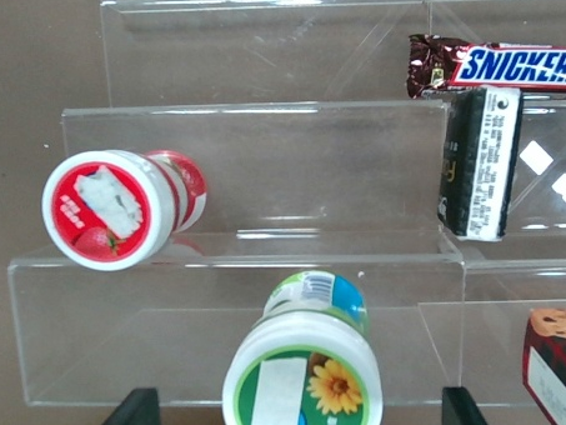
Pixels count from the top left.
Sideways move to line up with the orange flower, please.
For the orange flower: 1.1 centimetres to the right.
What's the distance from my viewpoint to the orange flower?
About 15.9 centimetres from the camera.
